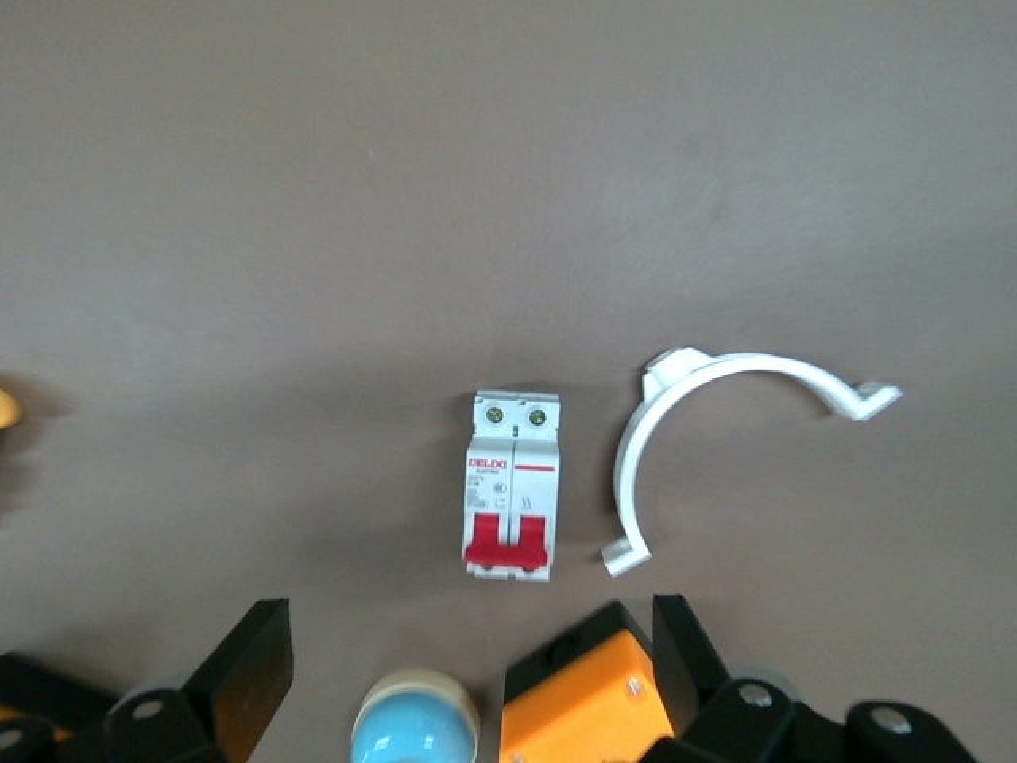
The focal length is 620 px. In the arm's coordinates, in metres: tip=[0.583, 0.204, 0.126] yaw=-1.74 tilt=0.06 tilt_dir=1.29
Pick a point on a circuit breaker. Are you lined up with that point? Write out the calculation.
Circuit breaker: pixel (514, 461)
Going straight down, the gripper lands at: (493, 521)
Gap right in the picture ≈ 0.008 m
Gap up in the picture ≈ 0.023 m
Picture right, in the arm's axes = (cos(yaw), sin(yaw)) = (cos(-1.74), sin(-1.74)) = (-0.168, -0.986)
Picture up, in the arm's axes = (-sin(yaw), cos(yaw)) = (0.986, -0.168)
Move = gap right × picture right + gap up × picture up = 0.008 × (-0.168, -0.986) + 0.023 × (0.986, -0.168) = (0.021, -0.012) m
Target = tip + move = (0.583, 0.204) + (0.021, -0.012) = (0.604, 0.192) m
Length of the move = √(0.021² + (-0.012)²) = 0.024 m
Lined up (within 0.02 m)? 0.024 ≥ 0.02, so no
